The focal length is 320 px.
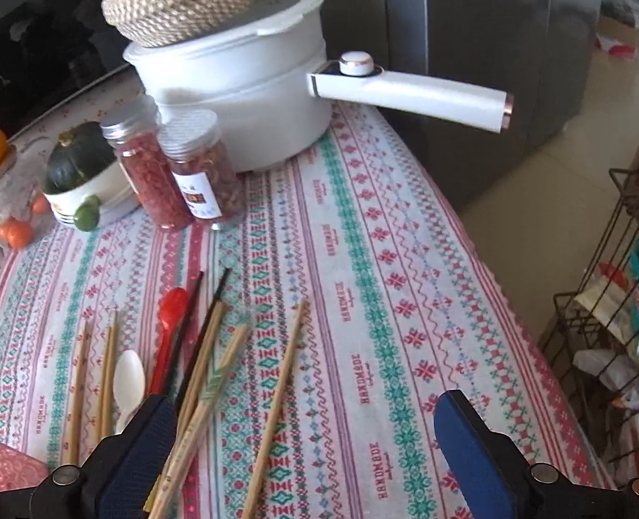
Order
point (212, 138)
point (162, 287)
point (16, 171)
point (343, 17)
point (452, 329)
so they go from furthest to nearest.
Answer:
point (343, 17) → point (16, 171) → point (162, 287) → point (212, 138) → point (452, 329)

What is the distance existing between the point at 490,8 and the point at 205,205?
0.542m

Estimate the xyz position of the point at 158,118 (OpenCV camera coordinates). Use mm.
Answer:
(-152, -138, 319)

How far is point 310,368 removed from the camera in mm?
282

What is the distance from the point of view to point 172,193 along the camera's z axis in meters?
0.366

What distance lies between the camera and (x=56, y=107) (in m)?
0.451

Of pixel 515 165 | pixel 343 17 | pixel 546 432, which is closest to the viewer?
pixel 546 432

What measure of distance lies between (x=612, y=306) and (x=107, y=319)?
1.733 ft

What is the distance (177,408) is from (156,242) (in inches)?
7.90

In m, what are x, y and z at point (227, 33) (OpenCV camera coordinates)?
(-0.085, -0.217, 0.303)

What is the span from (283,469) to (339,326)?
12.3 cm

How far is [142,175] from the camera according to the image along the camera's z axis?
33.9 centimetres

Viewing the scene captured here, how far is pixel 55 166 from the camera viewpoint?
0.375m

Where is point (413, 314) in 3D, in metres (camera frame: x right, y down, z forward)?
(0.078, 0.044, 0.301)

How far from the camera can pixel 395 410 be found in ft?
0.823

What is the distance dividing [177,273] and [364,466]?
0.842ft

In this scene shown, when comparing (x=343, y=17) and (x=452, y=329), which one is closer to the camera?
(x=452, y=329)

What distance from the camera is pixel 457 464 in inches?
3.39

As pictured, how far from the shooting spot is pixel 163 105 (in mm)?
356

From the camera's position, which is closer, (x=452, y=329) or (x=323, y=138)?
(x=452, y=329)

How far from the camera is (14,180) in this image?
38.7cm

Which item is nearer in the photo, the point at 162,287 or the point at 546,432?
the point at 546,432

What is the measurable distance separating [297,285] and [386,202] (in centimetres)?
13.5
